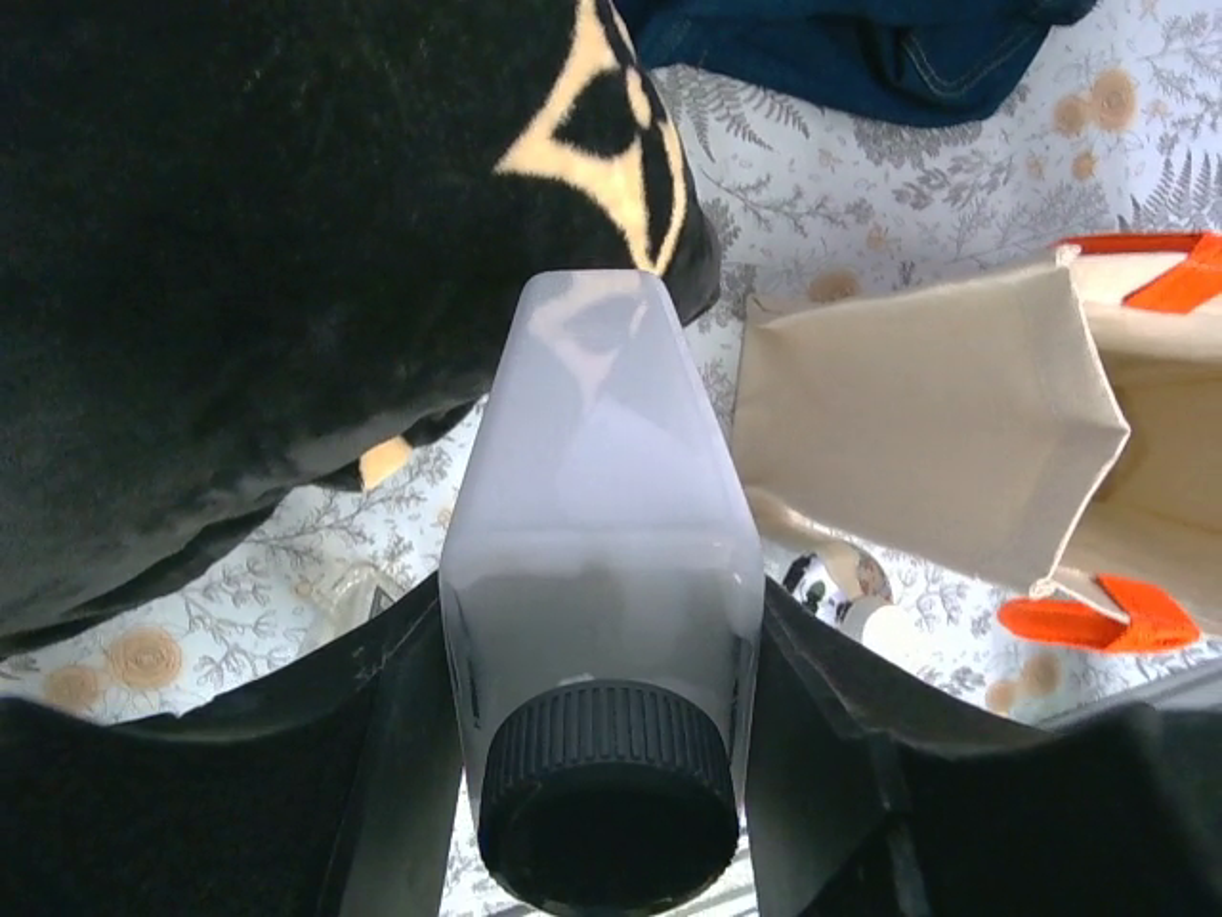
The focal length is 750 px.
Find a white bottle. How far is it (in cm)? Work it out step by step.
Pixel: (596, 480)
Edges: (440, 597), (764, 589)
Size in pixels = √((764 − 440)² + (597 − 589)²) = 324 px
Actual size ≈ 4.6 cm
Depth = focal length × actual size / size in pixels = 750 × 4.6 / 324 = 10.6 cm
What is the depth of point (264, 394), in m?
0.26
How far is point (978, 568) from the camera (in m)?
0.29
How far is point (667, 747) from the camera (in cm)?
9.3
